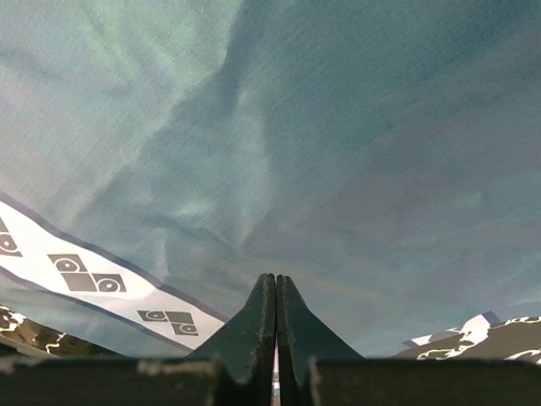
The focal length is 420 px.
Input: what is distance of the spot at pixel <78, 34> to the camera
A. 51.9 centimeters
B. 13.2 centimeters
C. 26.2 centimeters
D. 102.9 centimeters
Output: B
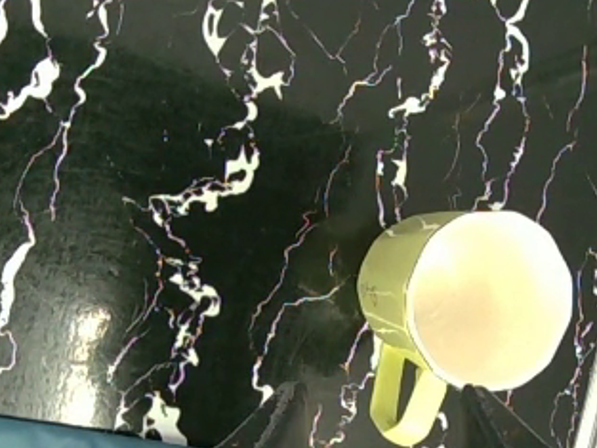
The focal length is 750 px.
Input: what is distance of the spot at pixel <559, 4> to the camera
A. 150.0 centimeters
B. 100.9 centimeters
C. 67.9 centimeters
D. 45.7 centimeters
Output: D
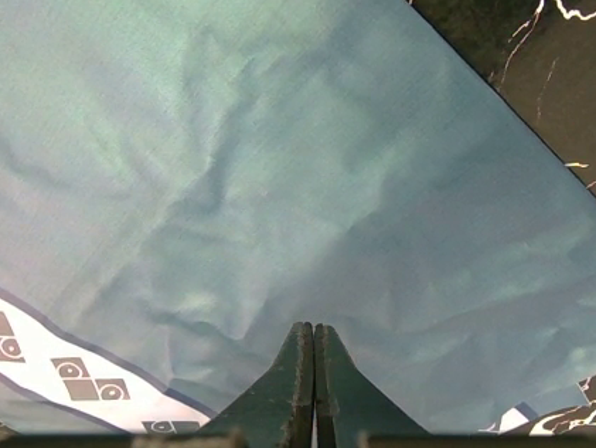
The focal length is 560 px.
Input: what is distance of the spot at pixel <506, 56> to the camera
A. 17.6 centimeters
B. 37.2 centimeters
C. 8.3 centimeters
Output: A
